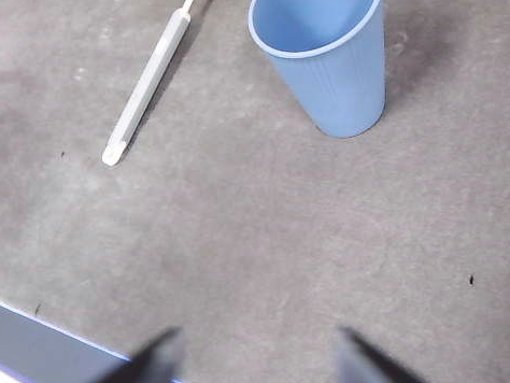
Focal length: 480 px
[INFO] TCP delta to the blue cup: Right: 4.7 cm, up: 7.9 cm, forward: 17.6 cm.
